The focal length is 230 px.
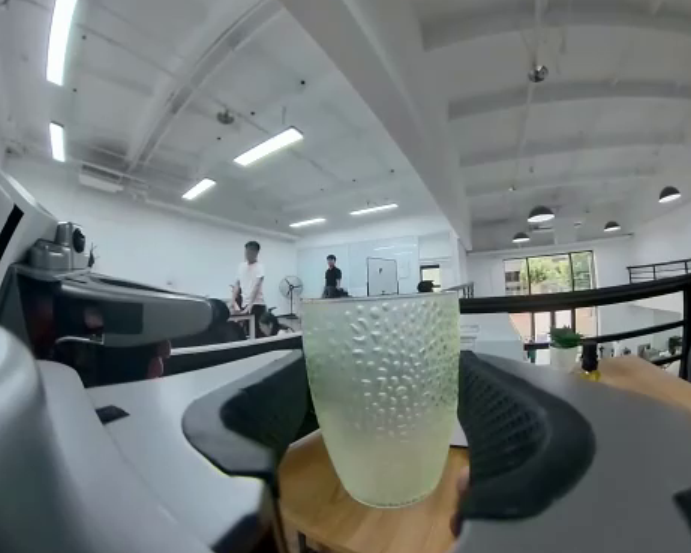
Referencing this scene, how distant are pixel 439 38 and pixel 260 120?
3.238 m

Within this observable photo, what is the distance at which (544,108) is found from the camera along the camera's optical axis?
234.7cm

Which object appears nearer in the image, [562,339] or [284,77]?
[562,339]

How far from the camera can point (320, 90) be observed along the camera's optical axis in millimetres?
2822

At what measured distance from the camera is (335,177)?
5739 millimetres

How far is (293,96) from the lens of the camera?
2939 mm

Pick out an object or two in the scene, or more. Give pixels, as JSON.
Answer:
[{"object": "cup", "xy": [381, 387]}]

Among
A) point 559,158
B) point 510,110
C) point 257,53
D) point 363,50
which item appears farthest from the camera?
point 559,158

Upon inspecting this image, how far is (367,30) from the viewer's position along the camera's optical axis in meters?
0.715

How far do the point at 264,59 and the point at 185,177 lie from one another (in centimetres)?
453.4

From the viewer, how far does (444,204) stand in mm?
3279

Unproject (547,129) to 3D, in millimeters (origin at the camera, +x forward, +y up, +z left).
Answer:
(2785, 2791, -3919)

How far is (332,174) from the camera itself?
5504 millimetres

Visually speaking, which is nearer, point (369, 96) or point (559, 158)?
point (369, 96)

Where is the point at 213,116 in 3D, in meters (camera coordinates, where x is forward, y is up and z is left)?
(3.213, 2.706, 2.455)

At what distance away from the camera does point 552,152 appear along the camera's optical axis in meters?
3.181

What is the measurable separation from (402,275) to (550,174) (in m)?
5.228

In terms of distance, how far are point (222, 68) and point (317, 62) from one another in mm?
1363
